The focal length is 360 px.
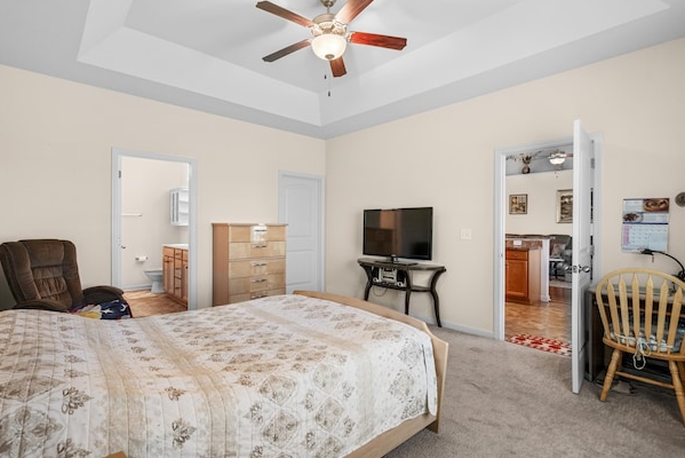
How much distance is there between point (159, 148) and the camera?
13.5 ft

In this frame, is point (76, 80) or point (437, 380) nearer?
point (437, 380)

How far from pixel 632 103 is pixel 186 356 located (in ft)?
12.5

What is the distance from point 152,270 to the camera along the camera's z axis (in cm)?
631

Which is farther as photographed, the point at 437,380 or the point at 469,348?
the point at 469,348

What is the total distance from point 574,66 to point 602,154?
85cm

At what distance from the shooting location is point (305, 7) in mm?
3013

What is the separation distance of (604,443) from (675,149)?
2308 mm

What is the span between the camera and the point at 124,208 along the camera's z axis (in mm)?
6355

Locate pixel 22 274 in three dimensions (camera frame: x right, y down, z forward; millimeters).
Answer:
(-2552, 361, 2773)

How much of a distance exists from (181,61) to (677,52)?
4.38 metres

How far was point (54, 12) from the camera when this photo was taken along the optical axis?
244cm

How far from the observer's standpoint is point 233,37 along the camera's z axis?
3436mm

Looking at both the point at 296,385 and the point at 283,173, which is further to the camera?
the point at 283,173

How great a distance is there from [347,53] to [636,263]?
10.8 feet

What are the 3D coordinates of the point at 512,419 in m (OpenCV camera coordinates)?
(1.07, 1.20, 2.27)

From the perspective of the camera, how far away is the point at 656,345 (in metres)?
2.30

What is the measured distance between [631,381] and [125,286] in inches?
280

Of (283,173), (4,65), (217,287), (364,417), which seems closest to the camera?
(364,417)

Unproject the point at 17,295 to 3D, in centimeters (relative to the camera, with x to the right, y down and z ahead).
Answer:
(-255, 53, 274)

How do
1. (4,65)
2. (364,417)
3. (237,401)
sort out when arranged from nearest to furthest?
(237,401) < (364,417) < (4,65)

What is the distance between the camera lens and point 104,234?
374 cm

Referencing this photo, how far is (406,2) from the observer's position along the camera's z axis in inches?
116
